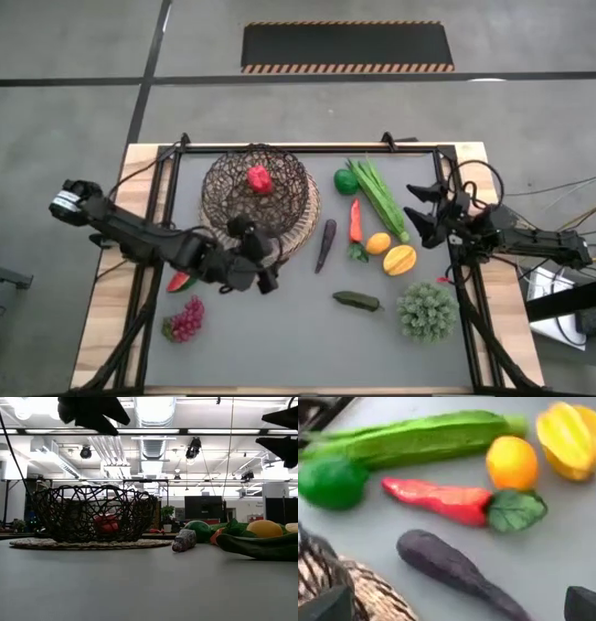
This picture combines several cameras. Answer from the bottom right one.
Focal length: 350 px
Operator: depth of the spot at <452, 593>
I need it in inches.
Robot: Along the camera's viewing axis, the spot at <452, 593> is 13.3 inches out.
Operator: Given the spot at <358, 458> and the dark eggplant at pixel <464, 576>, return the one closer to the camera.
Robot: Of the spot at <358, 458> and the dark eggplant at pixel <464, 576>, nearest the camera position is the dark eggplant at pixel <464, 576>.
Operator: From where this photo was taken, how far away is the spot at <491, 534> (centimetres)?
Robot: The camera is separated from the spot at <491, 534> by 38.0 centimetres.
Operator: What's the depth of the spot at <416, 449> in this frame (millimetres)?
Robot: The spot at <416, 449> appears at a camera distance of 453 millimetres.
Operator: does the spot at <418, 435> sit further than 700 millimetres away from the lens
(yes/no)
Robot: No
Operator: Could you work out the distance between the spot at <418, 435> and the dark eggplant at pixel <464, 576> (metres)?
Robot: A string stretched from the spot at <418, 435> to the dark eggplant at pixel <464, 576> would measure 0.206 metres.
